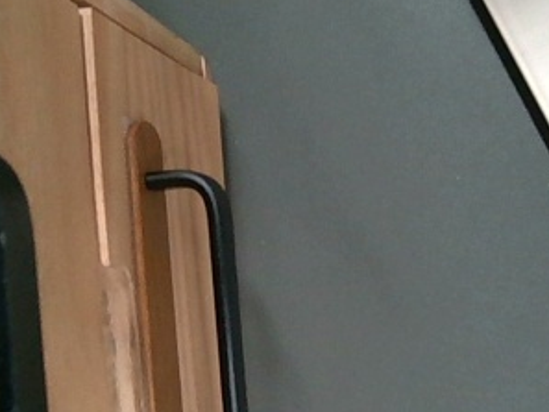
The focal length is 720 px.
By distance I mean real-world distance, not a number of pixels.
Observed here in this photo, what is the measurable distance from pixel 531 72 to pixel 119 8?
0.214 m

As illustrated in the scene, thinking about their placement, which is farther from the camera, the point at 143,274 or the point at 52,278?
the point at 143,274

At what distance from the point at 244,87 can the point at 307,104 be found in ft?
0.127

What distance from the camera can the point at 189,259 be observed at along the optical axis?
0.317 metres

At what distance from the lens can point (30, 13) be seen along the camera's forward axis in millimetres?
228

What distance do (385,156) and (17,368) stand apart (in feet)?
0.938

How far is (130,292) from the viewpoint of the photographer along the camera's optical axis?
27.0 cm

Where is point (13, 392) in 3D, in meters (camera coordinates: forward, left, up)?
(0.140, 0.053, -0.038)

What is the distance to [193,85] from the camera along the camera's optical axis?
0.363 meters

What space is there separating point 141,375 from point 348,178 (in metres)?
0.180

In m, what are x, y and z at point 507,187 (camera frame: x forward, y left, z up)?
(0.383, -0.124, 0.010)

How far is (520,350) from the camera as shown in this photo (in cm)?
38.0

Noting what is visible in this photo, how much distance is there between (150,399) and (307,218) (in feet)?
0.540

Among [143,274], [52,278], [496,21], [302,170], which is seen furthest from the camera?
[302,170]

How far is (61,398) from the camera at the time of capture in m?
0.218

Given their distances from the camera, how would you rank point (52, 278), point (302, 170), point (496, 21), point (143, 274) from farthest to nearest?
1. point (302, 170)
2. point (496, 21)
3. point (143, 274)
4. point (52, 278)

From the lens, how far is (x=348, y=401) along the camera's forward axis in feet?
1.315

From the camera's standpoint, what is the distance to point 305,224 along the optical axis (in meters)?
0.408

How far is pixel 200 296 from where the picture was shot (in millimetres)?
324

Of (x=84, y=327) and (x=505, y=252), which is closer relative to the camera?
(x=84, y=327)

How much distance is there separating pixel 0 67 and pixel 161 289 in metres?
0.116

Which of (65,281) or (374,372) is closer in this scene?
(65,281)

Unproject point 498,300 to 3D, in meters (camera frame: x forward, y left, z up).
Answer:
(0.383, -0.120, -0.051)
